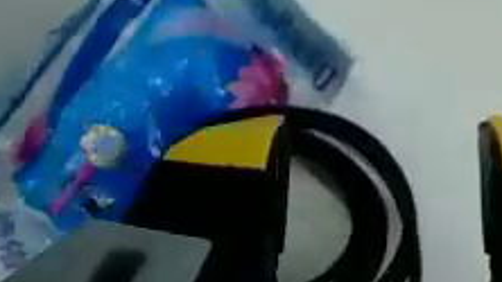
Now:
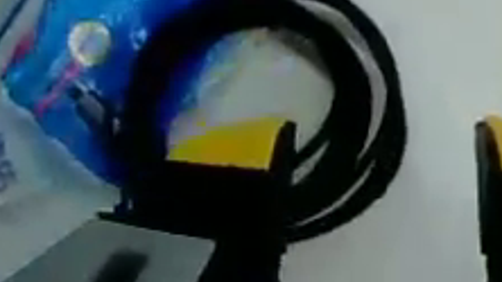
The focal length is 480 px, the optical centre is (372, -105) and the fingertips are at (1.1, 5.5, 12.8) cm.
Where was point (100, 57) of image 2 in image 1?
[114, 159]
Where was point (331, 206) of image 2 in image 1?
out of view
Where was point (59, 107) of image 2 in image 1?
[73, 209]
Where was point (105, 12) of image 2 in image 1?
[118, 115]
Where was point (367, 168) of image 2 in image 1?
out of view
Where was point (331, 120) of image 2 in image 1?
[345, 255]
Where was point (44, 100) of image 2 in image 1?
[58, 201]
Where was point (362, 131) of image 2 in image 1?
[377, 260]
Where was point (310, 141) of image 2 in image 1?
[319, 276]
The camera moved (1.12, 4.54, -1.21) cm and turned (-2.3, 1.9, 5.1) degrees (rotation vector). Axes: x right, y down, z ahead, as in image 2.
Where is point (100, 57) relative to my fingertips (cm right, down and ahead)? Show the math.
Match in image 1: (114, 159)
Lens distortion: too large to triangulate
Estimated depth: about 16.8 cm
Right of the camera: about -11.3 cm
Down from the camera: about 6.7 cm
From the fingertips = (right, down, depth) - fingertips = (-11.3, 6.7, 16.8) - (1.1, 5.5, 12.8) = (-12.4, 1.2, 4.0) cm
Would the fingertips close on that exact spot? no
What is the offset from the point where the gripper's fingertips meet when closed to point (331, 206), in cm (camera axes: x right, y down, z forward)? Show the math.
Match in image 1: out of view, so can't triangulate
Estimated depth: about 13.8 cm
Right of the camera: about -1.4 cm
Down from the camera: about 10.6 cm
From the fingertips = (right, down, depth) - fingertips = (-1.4, 10.6, 13.8) - (1.1, 5.5, 12.8) = (-2.5, 5.1, 1.0) cm
Would the fingertips close on that exact spot? no
